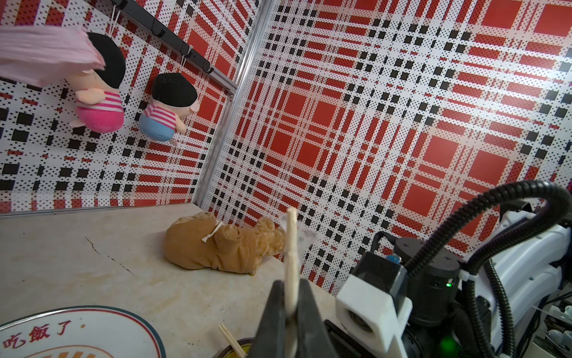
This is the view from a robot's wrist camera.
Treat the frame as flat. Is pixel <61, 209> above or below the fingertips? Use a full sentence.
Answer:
Pixel <61, 209> appears above the fingertips in the frame.
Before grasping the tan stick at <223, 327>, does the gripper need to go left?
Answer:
yes
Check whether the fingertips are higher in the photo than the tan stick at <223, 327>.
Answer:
Yes.
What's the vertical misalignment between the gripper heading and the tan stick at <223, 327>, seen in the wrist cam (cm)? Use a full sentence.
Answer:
In the end effector frame, the vertical misalignment between the approach axis and the tan stick at <223, 327> is 25.9 cm down.
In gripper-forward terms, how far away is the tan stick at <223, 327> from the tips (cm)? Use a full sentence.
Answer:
In the gripper's forward direction, the gap from the tips to the tan stick at <223, 327> measures 12.4 cm.
